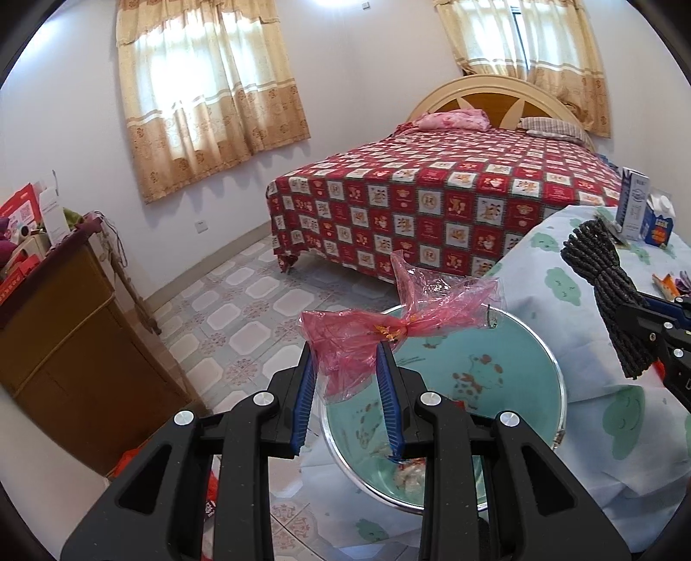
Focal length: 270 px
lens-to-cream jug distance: not in this picture
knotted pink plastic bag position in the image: (388, 328)
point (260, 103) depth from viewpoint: 1724 millimetres
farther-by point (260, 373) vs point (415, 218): 171 millimetres
